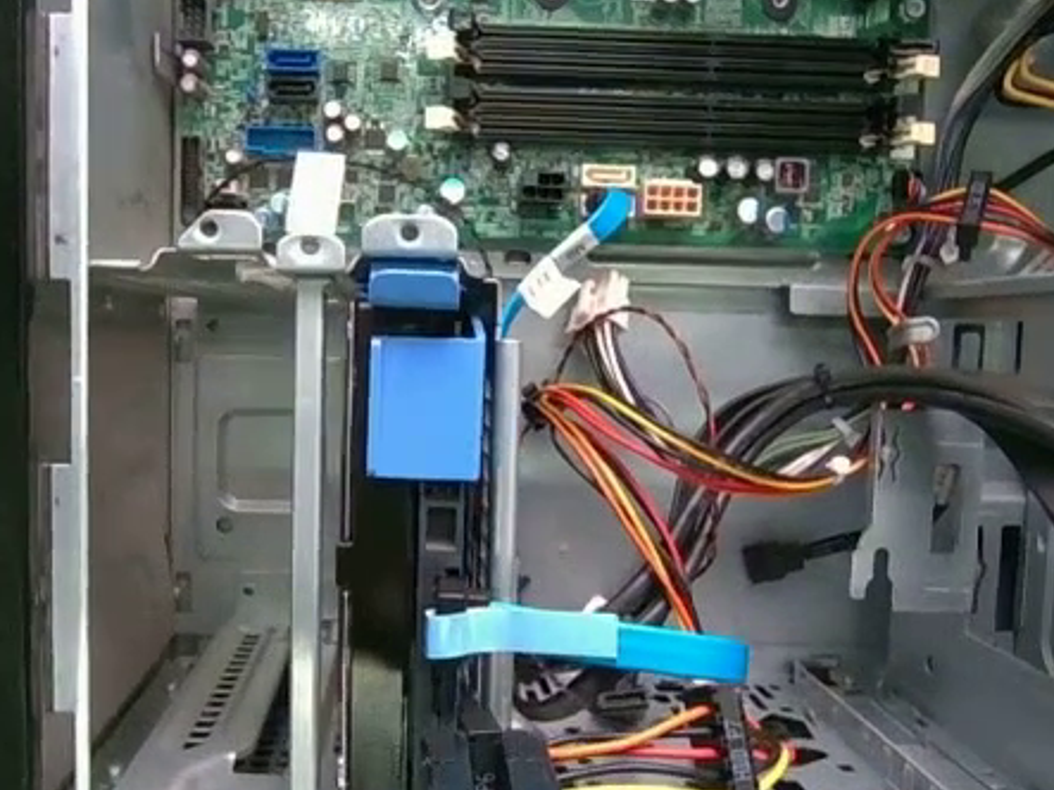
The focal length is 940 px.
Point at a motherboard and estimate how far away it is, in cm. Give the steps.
Location: (529, 17)
Endpoints: (177, 33), (924, 40)
Apparent span = √((924 - 177)² + (40 - 33)²) = 747 px
Physical span ≈ 23.7 cm
Distance = focal length · physical span / apparent span = 940 · 23.7 / 747 = 29.8 cm
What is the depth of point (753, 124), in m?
0.303
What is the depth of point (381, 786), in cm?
18.2
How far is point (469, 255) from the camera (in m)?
0.321
